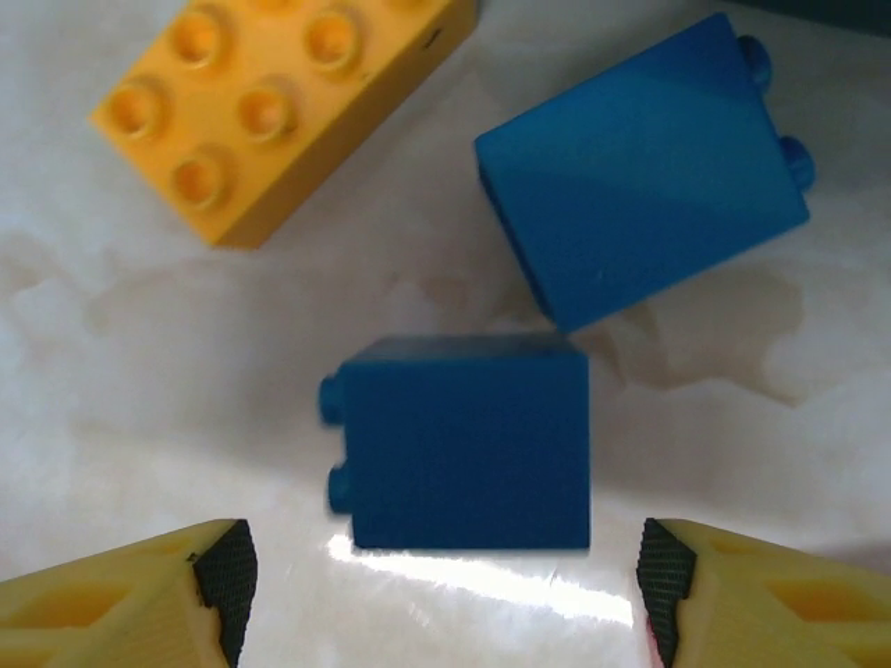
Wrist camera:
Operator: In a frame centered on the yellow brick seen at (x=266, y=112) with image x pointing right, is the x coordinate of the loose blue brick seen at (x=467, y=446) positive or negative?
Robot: positive
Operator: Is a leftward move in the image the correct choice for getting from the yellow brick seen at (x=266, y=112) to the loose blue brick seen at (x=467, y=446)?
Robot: no
